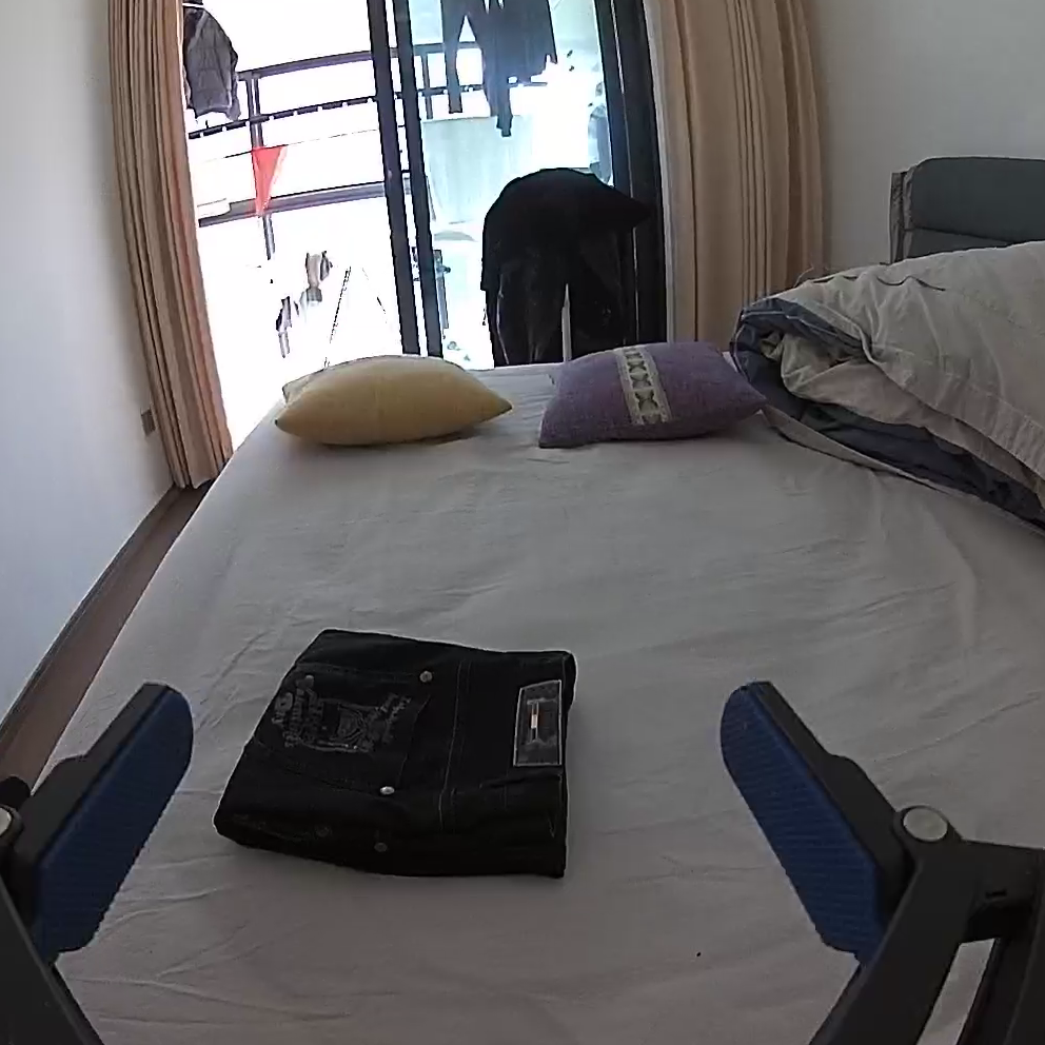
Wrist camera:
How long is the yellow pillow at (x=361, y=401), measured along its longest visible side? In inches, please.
15.1
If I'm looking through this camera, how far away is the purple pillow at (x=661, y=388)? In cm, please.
116.4
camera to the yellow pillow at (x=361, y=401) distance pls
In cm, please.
116.3
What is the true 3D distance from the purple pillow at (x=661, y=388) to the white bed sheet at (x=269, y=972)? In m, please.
1.106
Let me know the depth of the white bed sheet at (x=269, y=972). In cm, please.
34.0
